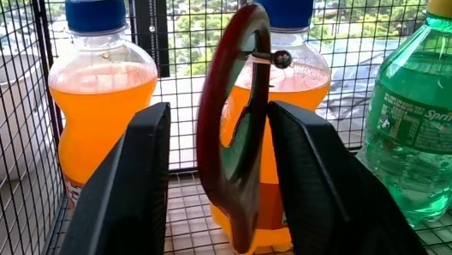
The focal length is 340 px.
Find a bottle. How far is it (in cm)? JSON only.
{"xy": [96, 67], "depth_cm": 18.5}
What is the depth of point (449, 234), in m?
0.260
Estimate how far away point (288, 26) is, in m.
0.176
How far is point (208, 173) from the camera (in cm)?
8.2
